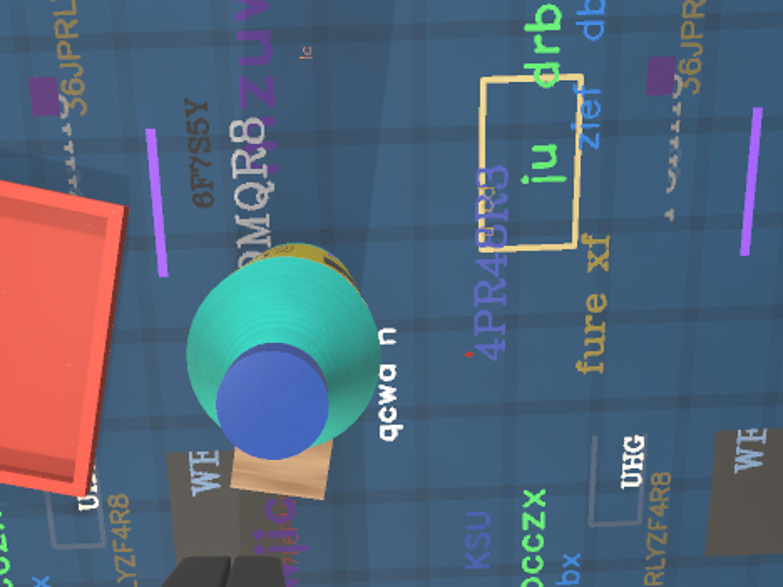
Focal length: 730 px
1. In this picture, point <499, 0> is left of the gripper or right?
From what I can see, right.
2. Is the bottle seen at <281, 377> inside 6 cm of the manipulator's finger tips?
no
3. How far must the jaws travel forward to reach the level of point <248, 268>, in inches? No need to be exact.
6 in forward.
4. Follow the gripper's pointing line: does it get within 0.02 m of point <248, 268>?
no
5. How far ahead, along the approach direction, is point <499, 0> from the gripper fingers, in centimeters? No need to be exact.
31 cm forward.
